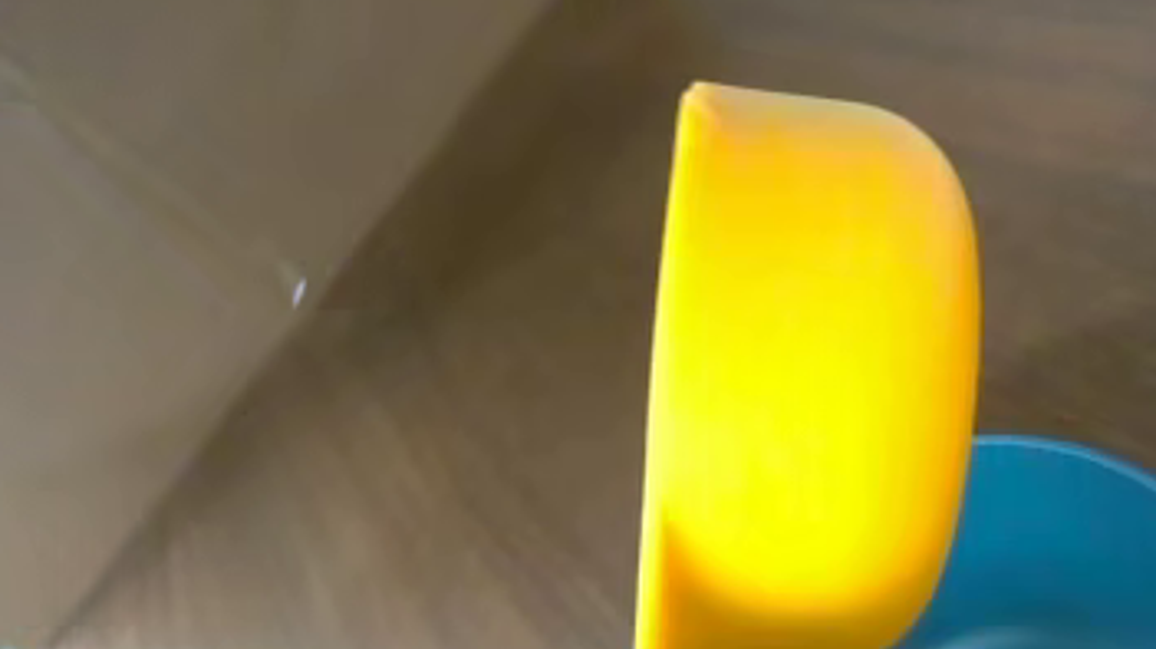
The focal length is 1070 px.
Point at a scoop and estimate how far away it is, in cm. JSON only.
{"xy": [818, 311], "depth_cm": 10.4}
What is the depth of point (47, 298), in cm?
83.3
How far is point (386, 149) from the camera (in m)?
0.90
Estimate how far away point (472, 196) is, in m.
0.80
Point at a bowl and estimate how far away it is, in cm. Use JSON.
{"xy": [1104, 594], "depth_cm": 23.6}
